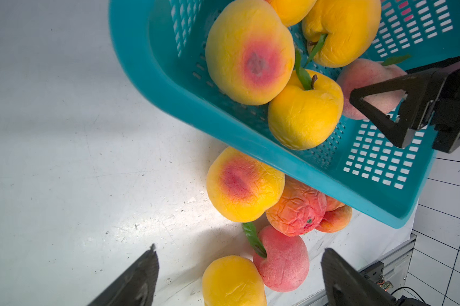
1. Judging sizes from this photo as if everything were the same distance away, would you underestimate or overestimate the size of the green leaf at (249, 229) relative to the peach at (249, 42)?
Underestimate
2. Which fits the blank to make this true, farther from or closer to: 'the peach is ___ the camera than the green leaf'?
Closer to
